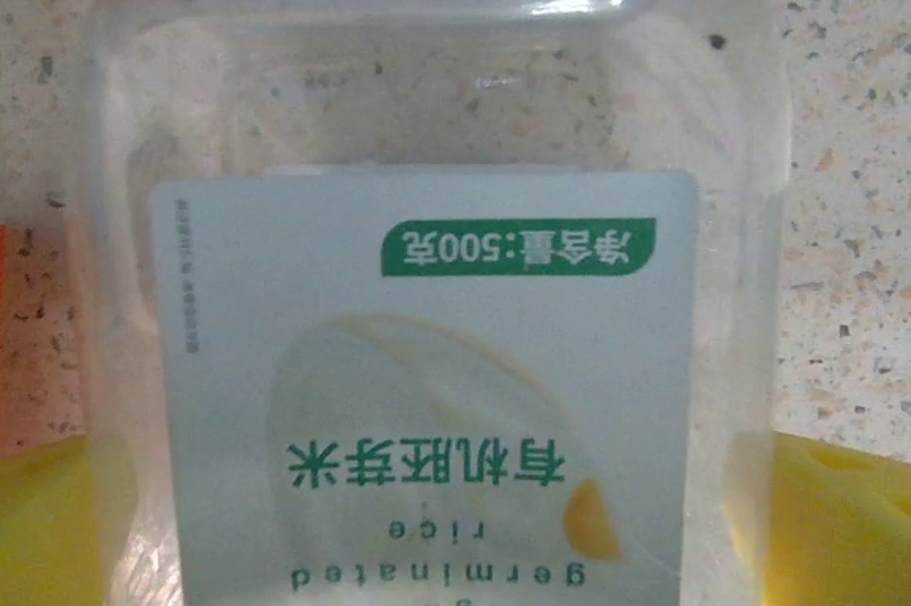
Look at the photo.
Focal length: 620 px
you need to point at the white-label bottle at [423, 322] - up or down in your camera picture?
=> up
What depth does the camera see the white-label bottle at [423, 322] at, in millimetres?
=> around 69 mm
